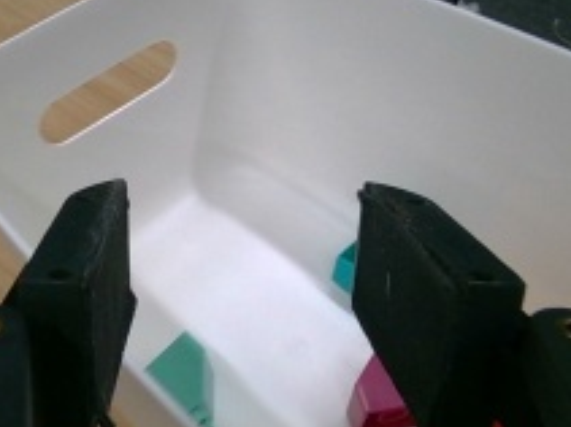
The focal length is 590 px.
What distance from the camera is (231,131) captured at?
1.153 ft

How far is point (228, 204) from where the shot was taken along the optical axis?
356 mm

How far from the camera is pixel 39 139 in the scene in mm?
257

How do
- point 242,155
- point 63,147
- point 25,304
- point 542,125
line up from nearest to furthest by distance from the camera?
point 25,304 → point 542,125 → point 63,147 → point 242,155

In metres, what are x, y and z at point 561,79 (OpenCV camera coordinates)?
(0.097, -0.048, 0.226)

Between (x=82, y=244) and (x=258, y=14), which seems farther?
(x=258, y=14)

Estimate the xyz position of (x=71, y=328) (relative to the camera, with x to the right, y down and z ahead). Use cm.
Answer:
(-2.7, 1.4, 7.0)

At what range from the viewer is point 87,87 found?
0.437m

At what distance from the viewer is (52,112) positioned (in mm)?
418

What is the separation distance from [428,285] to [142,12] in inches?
9.01

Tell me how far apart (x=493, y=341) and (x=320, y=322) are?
23.6cm

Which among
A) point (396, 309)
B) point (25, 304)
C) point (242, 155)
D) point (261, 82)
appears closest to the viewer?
point (25, 304)

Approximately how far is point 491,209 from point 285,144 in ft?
0.396

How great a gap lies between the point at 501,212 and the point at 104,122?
189 mm

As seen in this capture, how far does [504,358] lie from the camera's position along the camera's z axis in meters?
0.079

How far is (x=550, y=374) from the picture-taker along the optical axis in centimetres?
6.8

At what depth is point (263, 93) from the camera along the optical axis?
33.0 centimetres

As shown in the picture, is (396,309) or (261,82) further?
(261,82)

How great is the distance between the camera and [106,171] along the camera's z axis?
302 mm

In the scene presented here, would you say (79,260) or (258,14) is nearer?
(79,260)

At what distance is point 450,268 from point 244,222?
0.273 m

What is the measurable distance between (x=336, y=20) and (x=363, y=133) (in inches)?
2.32

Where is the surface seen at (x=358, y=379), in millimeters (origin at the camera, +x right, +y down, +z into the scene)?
(31, 73, 265)
